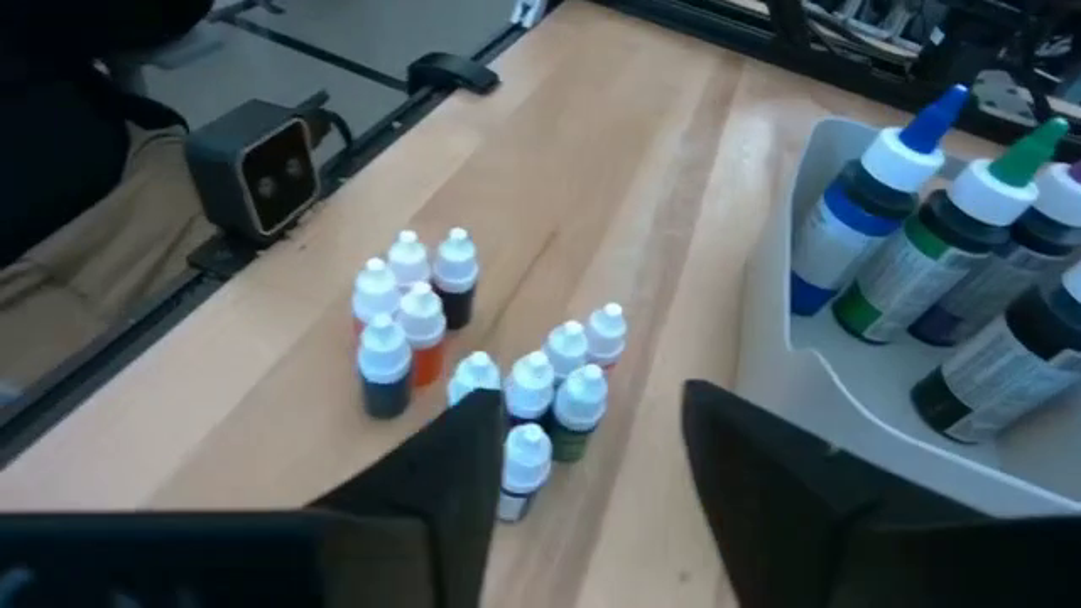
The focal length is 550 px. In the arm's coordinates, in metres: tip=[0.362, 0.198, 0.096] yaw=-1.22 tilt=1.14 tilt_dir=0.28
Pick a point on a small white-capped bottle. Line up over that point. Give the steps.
Small white-capped bottle: pixel (478, 360)
Going straight down, the gripper lands at: (529, 571)
Error right in the picture ≈ -0.024 m
Error up in the picture ≈ 0.047 m
Picture right, in the arm's axes = (cos(yaw), sin(yaw)) = (cos(-1.22), sin(-1.22)) = (0.344, -0.939)
Picture up, in the arm's axes = (-sin(yaw), cos(yaw)) = (0.939, 0.344)
Move = error right × picture right + error up × picture up = -0.024 × (0.344, -0.939) + 0.047 × (0.939, 0.344) = (0.036, 0.039) m
Target = tip + move = (0.362, 0.198) + (0.036, 0.039) = (0.398, 0.237) m
Distance to move = √(0.036² + 0.039²) = 0.053 m
Lined up to begin with (within 0.02 m)? 0.053 ≥ 0.02, so no
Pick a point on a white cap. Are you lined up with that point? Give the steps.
White cap: pixel (527, 446)
Going straight down, the gripper lands at: (529, 571)
Error right in the picture ≈ -0.007 m
Error up in the picture ≈ 0.021 m
Picture right, in the arm's axes = (cos(yaw), sin(yaw)) = (cos(-1.22), sin(-1.22)) = (0.344, -0.939)
Picture up, in the arm's axes = (-sin(yaw), cos(yaw)) = (0.939, 0.344)
Move = error right × picture right + error up × picture up = -0.007 × (0.344, -0.939) + 0.021 × (0.939, 0.344) = (0.017, 0.014) m
Target = tip + move = (0.362, 0.198) + (0.017, 0.014) = (0.379, 0.212) m
Distance to move = √(0.017² + 0.014²) = 0.022 m
Lined up (within 0.02 m)? 0.022 ≥ 0.02, so no
